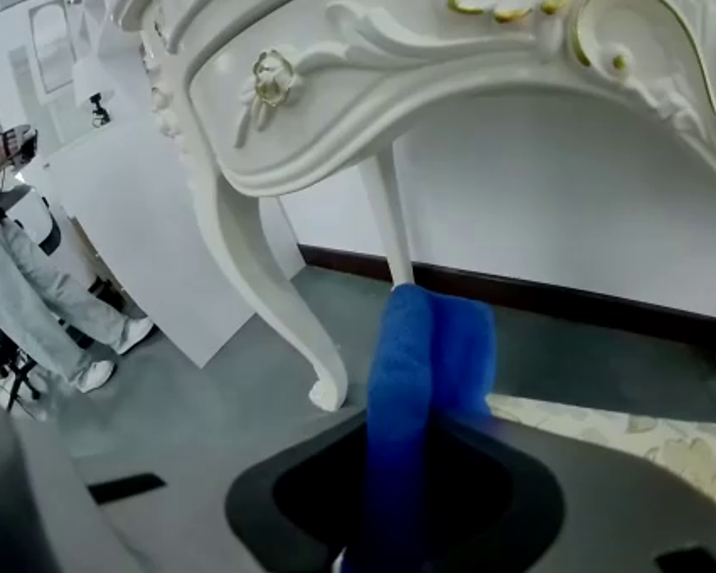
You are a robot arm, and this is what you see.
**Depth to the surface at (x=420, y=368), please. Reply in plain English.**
That's 9.6 cm.

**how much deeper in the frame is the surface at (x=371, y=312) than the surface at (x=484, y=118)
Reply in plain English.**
About 40.1 cm further away.

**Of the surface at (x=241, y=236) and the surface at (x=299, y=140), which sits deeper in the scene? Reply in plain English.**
the surface at (x=241, y=236)

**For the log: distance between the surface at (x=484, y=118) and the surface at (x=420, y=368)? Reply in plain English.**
It's about 51.1 cm.

